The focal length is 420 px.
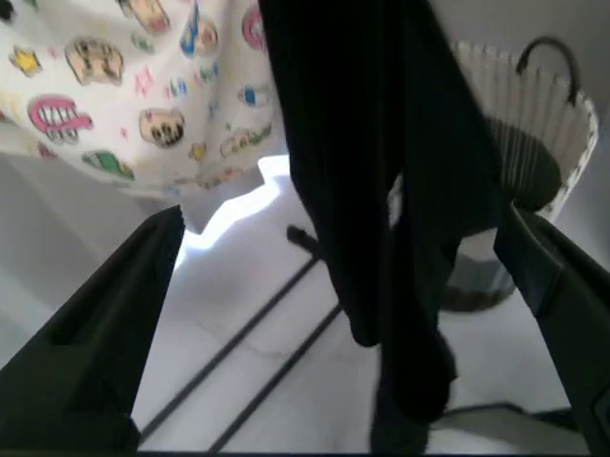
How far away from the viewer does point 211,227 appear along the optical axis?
3.799 ft

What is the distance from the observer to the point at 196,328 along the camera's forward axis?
3.190ft

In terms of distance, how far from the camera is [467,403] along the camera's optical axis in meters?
0.805

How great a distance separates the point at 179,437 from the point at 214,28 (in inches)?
30.59

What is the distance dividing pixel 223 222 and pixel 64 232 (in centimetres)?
39.9

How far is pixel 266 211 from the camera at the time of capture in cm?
118.6

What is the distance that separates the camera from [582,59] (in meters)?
1.225

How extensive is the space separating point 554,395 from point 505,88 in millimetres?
611

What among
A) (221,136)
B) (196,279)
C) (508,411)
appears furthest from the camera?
(196,279)

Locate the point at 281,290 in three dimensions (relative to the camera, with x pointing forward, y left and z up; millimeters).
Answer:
(1021, 57, -152)

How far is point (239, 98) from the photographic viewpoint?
41.9 centimetres

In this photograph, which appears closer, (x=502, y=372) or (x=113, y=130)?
(x=113, y=130)

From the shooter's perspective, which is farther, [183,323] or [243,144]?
[183,323]

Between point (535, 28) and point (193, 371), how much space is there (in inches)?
54.49

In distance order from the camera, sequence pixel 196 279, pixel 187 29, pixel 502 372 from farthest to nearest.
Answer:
1. pixel 196 279
2. pixel 502 372
3. pixel 187 29

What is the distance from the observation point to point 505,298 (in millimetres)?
899

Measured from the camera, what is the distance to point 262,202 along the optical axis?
1205mm

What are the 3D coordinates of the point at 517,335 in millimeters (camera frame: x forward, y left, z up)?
(872, -454, -229)

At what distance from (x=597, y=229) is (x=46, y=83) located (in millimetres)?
1190

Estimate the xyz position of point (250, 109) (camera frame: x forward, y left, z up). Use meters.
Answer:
(0.434, 0.056, 0.125)

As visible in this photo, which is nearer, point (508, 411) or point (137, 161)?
point (137, 161)

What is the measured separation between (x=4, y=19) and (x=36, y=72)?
47 mm

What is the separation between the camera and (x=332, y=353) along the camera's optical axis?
905mm
